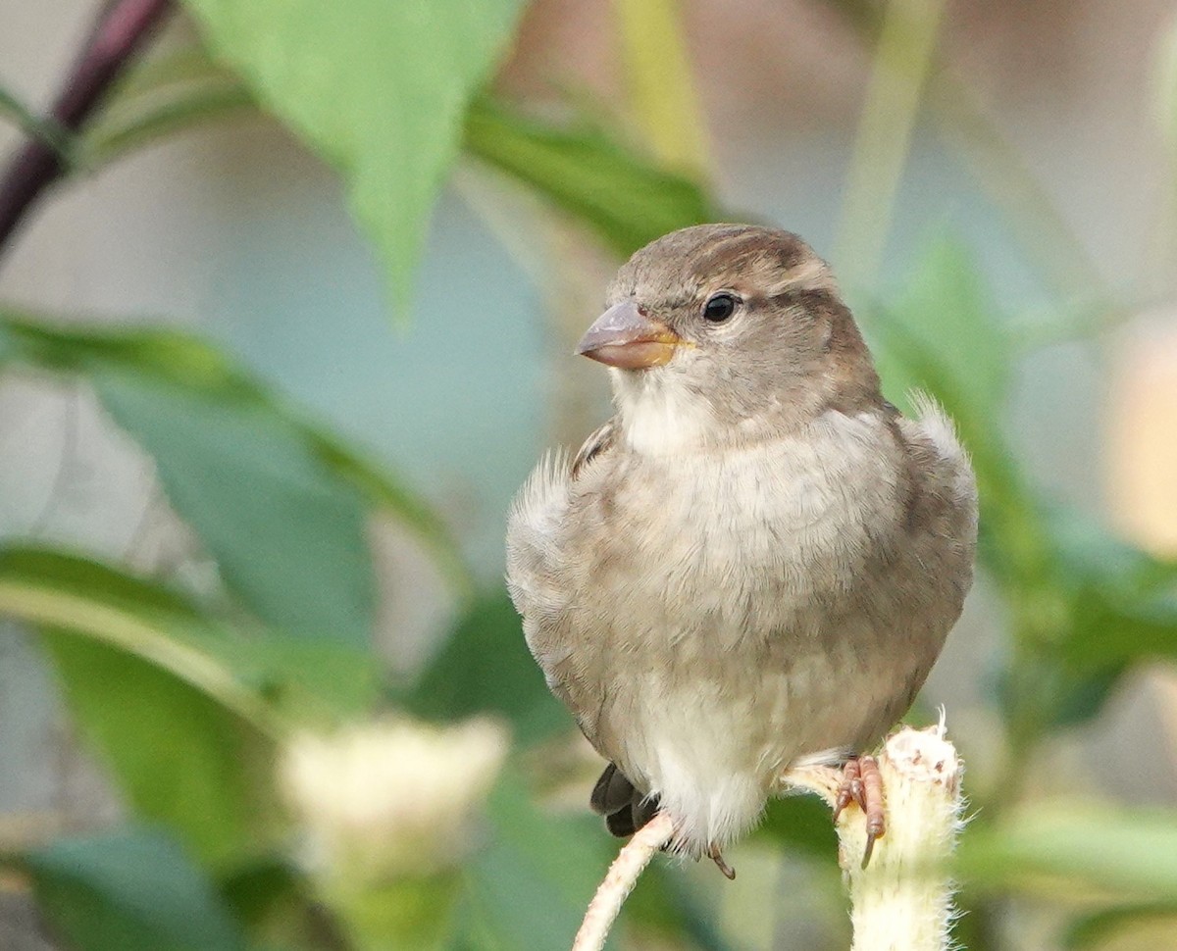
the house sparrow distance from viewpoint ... 32cm
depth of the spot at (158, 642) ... 34cm
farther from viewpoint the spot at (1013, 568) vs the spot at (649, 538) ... the spot at (1013, 568)
